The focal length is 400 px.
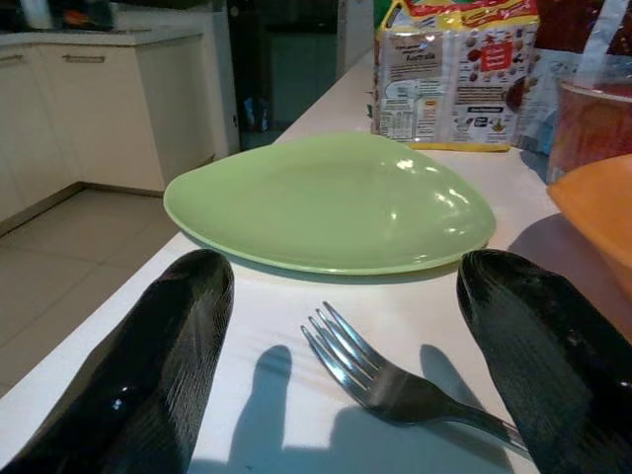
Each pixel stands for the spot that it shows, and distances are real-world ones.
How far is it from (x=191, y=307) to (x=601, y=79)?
0.40 metres

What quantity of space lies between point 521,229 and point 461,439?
17.5cm

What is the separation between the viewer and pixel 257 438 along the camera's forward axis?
0.14 metres

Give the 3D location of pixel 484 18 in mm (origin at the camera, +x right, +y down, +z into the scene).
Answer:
(155, -196, 364)

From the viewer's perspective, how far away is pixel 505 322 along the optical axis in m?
0.08

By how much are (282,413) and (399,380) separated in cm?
4.8

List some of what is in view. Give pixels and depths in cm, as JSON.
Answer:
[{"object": "metal fork", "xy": [385, 381], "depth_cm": 15.9}]

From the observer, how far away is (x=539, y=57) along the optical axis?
37.0 cm

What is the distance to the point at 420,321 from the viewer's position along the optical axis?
0.19 meters

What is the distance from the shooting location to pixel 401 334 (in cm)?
18.4

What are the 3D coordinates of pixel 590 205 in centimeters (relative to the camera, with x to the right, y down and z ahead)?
(14.4, -1.3, 20.8)

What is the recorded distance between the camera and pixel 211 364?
0.09 m

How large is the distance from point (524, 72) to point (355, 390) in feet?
1.14

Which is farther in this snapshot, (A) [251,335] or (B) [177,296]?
(A) [251,335]

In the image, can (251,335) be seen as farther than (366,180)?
No

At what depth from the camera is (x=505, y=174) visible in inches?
14.12

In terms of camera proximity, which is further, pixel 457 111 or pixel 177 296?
pixel 457 111

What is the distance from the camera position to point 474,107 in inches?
15.21
